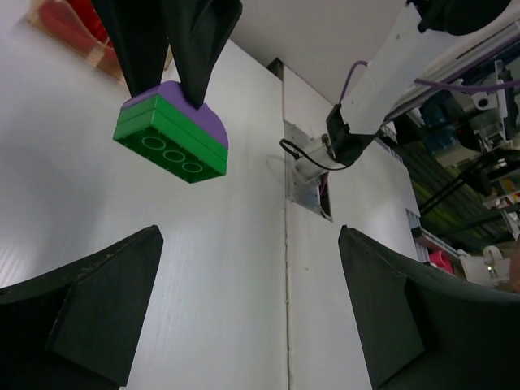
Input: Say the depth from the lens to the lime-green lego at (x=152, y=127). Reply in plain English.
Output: The lime-green lego at (x=152, y=127) has a depth from the camera of 16.6cm.
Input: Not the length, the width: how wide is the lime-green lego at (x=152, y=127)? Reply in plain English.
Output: To grasp the lime-green lego at (x=152, y=127), the gripper must open about 3.5cm.
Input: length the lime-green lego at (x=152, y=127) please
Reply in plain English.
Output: The maximum extent of the lime-green lego at (x=152, y=127) is roughly 7.0cm.
